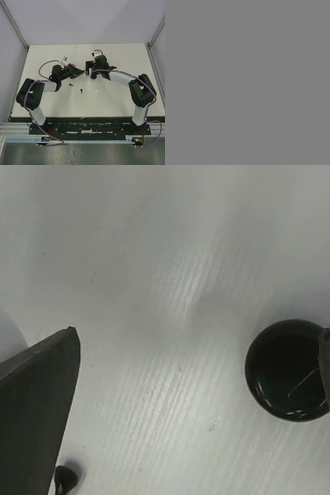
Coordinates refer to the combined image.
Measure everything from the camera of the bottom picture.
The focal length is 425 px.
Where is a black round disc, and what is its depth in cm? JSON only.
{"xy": [289, 369], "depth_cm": 19.8}
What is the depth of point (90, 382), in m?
0.25
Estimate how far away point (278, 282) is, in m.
0.22
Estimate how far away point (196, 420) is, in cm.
23.3
